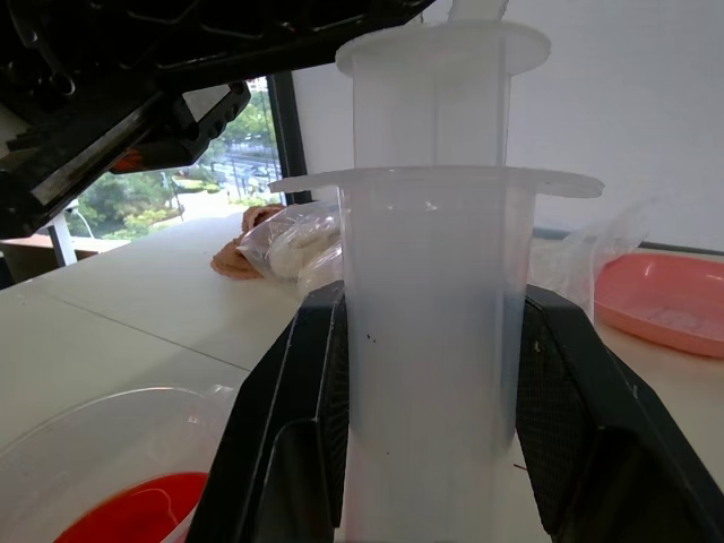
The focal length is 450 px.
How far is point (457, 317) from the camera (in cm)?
7.8
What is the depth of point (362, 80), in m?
0.080
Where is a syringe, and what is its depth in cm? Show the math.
Location: (437, 339)
Endpoints: (405, 26), (499, 481)
Span in the image = √((499 − 405)² + (481 − 26)²) = 465 px
Real span ≈ 8.6 cm
Depth = focal length × real span / span in the image = 450 × 8.6 / 465 = 8.3 cm
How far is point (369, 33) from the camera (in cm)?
7.6
